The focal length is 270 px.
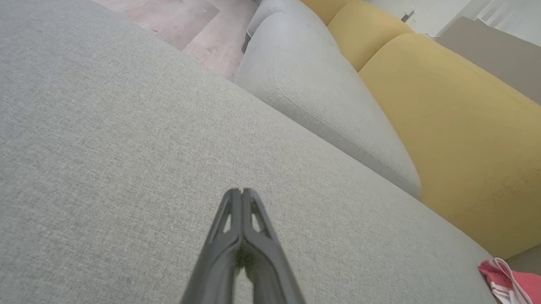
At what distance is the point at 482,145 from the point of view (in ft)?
2.643

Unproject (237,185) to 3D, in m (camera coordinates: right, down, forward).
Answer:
(-0.029, 0.030, 0.243)

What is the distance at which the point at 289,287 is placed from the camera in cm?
6.2

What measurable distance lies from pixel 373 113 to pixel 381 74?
65.3 centimetres

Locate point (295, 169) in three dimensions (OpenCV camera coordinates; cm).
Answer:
(2.8, 2.1, 32.0)

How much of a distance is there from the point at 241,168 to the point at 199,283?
20.3 centimetres

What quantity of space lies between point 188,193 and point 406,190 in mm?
739

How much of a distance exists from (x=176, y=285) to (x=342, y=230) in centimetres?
18.9

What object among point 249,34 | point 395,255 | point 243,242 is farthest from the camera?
point 249,34

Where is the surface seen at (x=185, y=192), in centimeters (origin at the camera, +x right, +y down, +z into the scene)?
(-6.5, 3.1, 20.2)

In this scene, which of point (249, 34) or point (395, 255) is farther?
point (249, 34)

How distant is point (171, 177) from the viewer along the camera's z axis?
204 mm

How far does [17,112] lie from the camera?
6.52 inches

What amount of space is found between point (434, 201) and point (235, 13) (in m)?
2.257

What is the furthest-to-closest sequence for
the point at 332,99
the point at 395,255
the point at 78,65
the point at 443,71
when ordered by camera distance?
the point at 443,71 → the point at 332,99 → the point at 395,255 → the point at 78,65

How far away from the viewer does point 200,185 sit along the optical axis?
216mm

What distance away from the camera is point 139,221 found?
165 millimetres

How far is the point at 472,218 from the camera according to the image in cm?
76.3

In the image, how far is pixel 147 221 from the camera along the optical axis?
6.62 inches

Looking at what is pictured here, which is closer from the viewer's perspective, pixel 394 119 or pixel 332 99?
pixel 332 99

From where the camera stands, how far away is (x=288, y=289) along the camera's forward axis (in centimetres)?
6.1

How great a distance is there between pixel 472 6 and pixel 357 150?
159.1 centimetres

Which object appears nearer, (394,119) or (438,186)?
(438,186)
